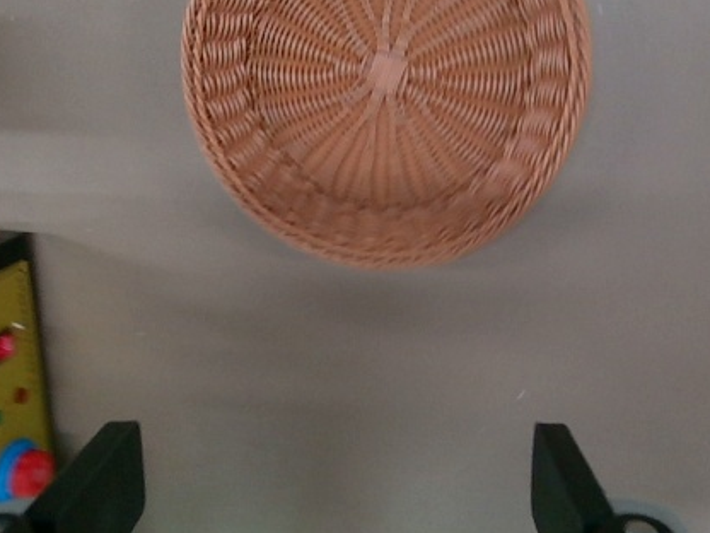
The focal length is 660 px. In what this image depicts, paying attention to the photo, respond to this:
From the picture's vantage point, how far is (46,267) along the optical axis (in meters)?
0.61

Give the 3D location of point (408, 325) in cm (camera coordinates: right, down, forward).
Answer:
(4.7, 5.1, 58.0)

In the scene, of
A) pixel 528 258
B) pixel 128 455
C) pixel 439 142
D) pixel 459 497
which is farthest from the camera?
pixel 459 497

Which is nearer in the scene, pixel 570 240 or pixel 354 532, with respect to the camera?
pixel 570 240

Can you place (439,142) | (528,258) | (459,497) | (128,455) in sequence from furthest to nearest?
(459,497) > (528,258) > (439,142) > (128,455)

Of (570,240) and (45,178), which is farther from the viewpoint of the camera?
(45,178)

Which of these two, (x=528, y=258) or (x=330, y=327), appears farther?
(x=330, y=327)

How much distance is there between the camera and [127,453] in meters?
0.15

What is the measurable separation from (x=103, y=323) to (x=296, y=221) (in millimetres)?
233

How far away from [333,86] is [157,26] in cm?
15.3

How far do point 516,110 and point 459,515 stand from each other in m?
0.38

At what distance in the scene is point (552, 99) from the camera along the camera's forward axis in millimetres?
466

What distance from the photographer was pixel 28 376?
0.61 metres

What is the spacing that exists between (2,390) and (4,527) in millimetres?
525

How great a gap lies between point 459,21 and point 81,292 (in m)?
0.41

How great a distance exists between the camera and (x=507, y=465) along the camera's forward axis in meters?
0.61

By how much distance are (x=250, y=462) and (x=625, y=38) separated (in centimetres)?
49.9

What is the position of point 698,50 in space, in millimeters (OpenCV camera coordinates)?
(259, -162, 472)

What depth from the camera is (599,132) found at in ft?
1.65

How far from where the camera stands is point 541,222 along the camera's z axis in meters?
0.53

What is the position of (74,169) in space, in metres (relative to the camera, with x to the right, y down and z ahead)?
(-0.242, -0.084, 0.580)

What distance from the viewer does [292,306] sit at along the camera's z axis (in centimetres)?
59.1

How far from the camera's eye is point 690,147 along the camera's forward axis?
496 mm
